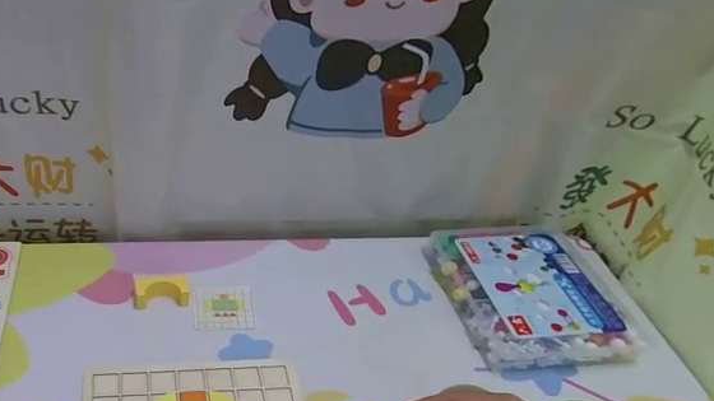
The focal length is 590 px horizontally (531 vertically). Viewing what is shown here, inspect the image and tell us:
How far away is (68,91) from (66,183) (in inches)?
5.36

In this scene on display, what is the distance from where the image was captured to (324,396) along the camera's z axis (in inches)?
23.28

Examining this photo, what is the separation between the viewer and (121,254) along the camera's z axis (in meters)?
0.698

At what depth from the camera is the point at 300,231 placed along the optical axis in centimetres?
81.7

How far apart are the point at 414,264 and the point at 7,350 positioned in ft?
1.665

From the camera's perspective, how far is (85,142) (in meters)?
0.654

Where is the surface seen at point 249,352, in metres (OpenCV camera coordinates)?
(-0.110, 0.180, 0.614)

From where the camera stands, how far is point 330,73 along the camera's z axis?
0.687 m

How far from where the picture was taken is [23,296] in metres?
0.598

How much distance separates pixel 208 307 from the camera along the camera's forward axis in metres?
0.652

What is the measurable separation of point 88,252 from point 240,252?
195 mm

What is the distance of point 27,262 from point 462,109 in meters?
0.553

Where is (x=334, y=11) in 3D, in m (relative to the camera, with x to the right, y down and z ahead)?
(-0.027, -0.207, 0.642)

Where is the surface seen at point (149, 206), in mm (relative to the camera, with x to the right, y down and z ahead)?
(-255, 4, 717)

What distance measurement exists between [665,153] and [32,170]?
744mm

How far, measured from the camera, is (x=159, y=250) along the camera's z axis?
0.728m

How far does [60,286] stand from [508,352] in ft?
1.646

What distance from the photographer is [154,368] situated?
1.851 feet
